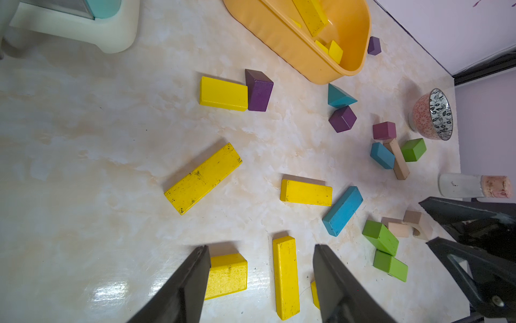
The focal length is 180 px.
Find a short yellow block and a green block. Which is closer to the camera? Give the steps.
Short yellow block: at (199, 182), depth ≈ 20.4 cm
Green block: at (377, 232), depth ≈ 32.1 cm
Comparison: 20.4 < 32.1
Closer to the camera: short yellow block
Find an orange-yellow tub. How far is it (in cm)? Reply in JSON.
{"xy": [269, 17], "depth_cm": 23.2}
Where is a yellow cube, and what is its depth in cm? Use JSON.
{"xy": [228, 271], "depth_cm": 19.4}
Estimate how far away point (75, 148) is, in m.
0.17
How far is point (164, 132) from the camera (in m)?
0.20
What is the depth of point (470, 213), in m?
0.19
